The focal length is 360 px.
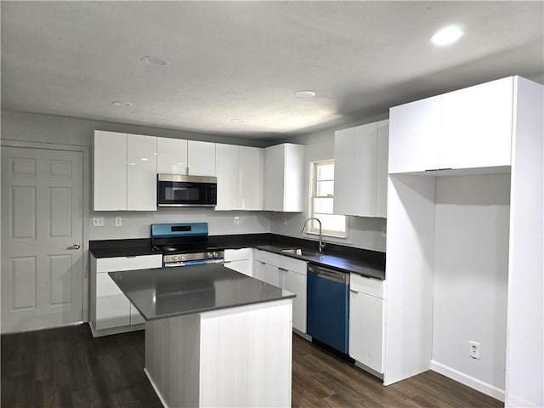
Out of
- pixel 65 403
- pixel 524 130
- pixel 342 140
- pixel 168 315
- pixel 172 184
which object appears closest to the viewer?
pixel 168 315

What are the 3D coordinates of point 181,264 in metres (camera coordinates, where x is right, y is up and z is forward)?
(-1.06, -0.71, 4.23)

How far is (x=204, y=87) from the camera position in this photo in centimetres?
292

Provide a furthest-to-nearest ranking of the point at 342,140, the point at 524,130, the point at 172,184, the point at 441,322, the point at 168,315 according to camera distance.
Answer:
the point at 172,184 > the point at 342,140 > the point at 441,322 > the point at 524,130 > the point at 168,315

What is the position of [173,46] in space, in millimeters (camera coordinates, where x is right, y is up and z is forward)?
(-580, 932, 2135)

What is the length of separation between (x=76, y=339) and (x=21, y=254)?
113cm

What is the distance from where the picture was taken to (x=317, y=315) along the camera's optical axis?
360cm

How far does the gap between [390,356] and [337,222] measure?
181 cm

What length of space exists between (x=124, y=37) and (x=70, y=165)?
2671 mm

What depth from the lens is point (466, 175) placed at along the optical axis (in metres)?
2.88

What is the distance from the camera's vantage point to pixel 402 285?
297 cm

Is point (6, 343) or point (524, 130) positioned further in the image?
point (6, 343)

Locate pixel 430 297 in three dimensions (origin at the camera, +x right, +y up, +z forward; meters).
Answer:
(1.39, -0.82, 3.17)

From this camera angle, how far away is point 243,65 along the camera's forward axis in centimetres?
243

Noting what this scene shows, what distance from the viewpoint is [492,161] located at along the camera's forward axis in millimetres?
2229

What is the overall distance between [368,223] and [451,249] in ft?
3.19

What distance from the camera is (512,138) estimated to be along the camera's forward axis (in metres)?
2.13

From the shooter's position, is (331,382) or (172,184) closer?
(331,382)

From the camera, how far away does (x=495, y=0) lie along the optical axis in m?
1.59

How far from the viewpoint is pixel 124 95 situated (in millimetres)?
3174

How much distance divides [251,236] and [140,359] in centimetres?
253

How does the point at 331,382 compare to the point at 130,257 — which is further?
the point at 130,257

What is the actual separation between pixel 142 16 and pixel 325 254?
306 centimetres
